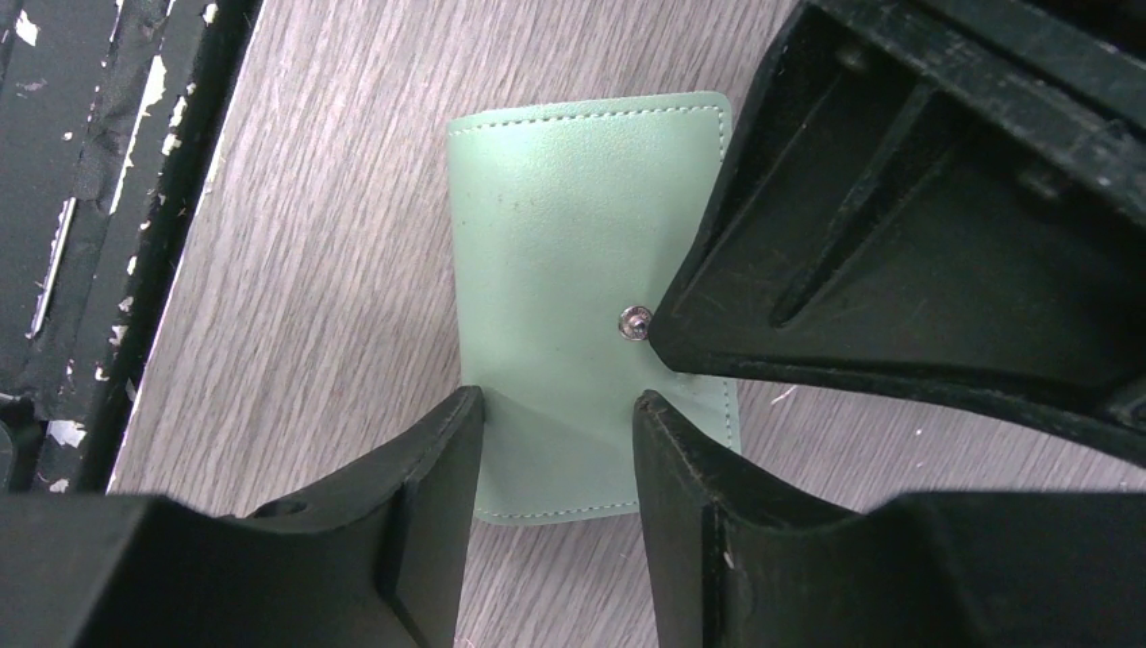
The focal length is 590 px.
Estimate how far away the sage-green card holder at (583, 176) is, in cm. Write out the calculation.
Real size: about 10.5 cm
Edge pixels: (587, 102), (612, 513)
Size in the image = sqrt((612 - 587)^2 + (513 - 102)^2) = 412 px
Distance = focal length * real size / size in the image = 590 * 10.5 / 412 = 15.0 cm
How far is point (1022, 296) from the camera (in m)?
0.074
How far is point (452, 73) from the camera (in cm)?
15.3
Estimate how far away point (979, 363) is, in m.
0.080
